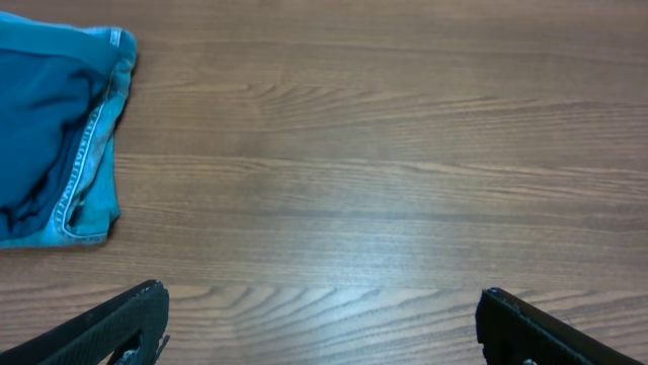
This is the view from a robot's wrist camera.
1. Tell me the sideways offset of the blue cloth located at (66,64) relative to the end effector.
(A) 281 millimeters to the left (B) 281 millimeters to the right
A
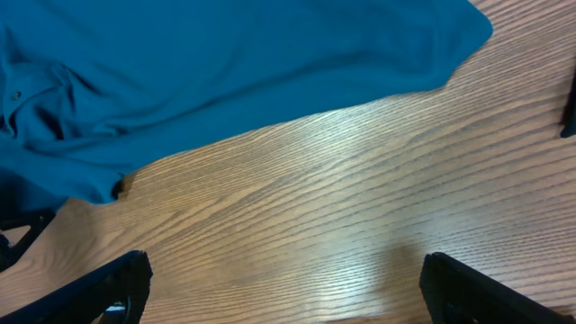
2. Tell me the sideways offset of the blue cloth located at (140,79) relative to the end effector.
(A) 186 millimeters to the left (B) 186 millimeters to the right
A
